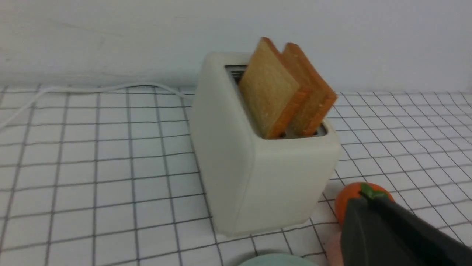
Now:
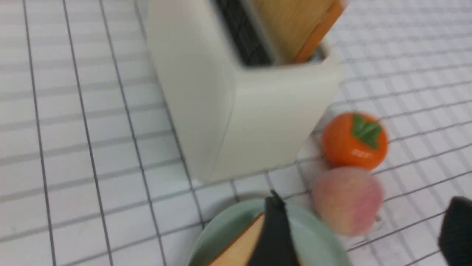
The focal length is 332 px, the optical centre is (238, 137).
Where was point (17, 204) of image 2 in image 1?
[72, 245]
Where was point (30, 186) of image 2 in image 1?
[82, 233]
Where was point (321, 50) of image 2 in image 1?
[324, 127]
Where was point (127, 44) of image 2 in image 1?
[171, 124]
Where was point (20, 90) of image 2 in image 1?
[84, 160]
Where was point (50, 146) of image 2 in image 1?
[103, 202]
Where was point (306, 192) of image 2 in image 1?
[322, 252]
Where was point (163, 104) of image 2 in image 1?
[196, 171]
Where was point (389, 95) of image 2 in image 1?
[399, 173]
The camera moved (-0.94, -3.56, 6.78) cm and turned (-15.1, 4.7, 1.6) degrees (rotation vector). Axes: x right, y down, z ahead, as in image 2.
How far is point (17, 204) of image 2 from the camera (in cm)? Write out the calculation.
Match in image 1: (72, 245)
Lens distortion: small
Without the rotation = (72, 245) rotated by (15.1, -4.7, -1.6) degrees = (48, 161)
Shift in y = 161 - 204 = -43 px
Pixels from centre = 161 - 137 = 24 px
Depth = (focal length · move down - pixels from centre · move ahead) / shift = (332 · (-3.56) - 24 · 6.78) / (-43) = (-1181.92 - 162.72) / (-43) = -1344.64 / (-43) = 31.3 cm
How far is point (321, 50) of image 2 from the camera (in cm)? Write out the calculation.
Match in image 1: (324, 127)
Lens distortion: small
Without the rotation = (324, 127) rotated by (15.1, -4.7, -1.6) degrees = (297, 35)
Shift in x = 297 - 321 = -24 px
Pixels from centre = 297 - 238 = 59 px
Depth = (focal length · move right - pixels from centre · move ahead) / shift = (332 · (-0.94) - 59 · 6.78) / (-24) = (-312.08 - 400.02) / (-24) = -712.1 / (-24) = 29.7 cm
